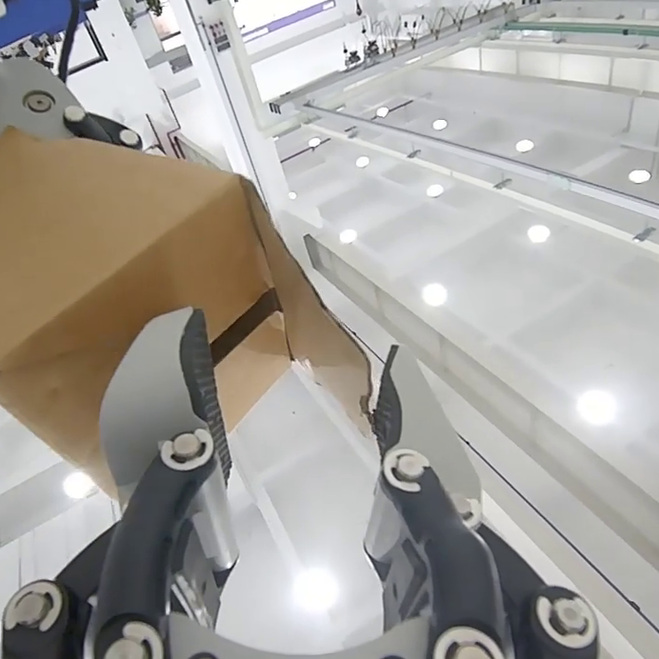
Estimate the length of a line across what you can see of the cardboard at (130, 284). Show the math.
True size ~ 7.9 cm
Edges: (11, 413), (233, 175)
Size in the image = sqrt((233 - 11)**2 + (413 - 175)**2) = 325 px
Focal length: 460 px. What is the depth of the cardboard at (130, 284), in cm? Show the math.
Depth = focal length * true size / size in the image = 460 * 7.9 / 325 = 11.2 cm
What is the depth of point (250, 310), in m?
0.141
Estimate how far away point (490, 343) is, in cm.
451.3
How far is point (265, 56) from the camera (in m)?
6.642
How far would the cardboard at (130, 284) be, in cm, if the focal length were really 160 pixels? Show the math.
Depth = focal length * true size / size in the image = 160 * 7.9 / 325 = 3.9 cm
